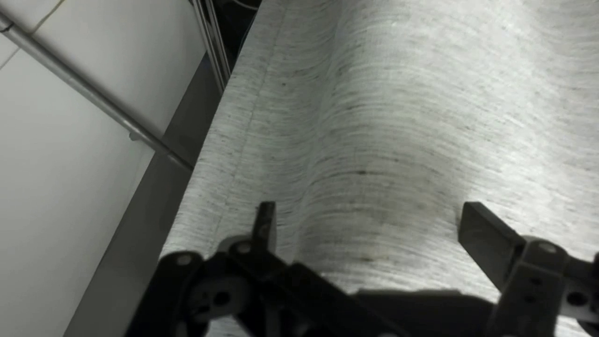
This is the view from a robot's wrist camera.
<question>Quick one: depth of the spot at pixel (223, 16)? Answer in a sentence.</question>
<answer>The camera sees the spot at pixel (223, 16) at a depth of 176.6 centimetres.</answer>
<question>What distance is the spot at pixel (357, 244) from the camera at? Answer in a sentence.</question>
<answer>Seen from the camera, the spot at pixel (357, 244) lies at a depth of 16.1 centimetres.</answer>
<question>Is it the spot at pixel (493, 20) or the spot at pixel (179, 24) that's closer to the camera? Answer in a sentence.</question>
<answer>Of the spot at pixel (179, 24) and the spot at pixel (493, 20), the one nearer the lens is the spot at pixel (493, 20).</answer>
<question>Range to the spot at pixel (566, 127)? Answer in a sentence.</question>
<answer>The spot at pixel (566, 127) lies at roughly 22.0 centimetres from the camera.</answer>
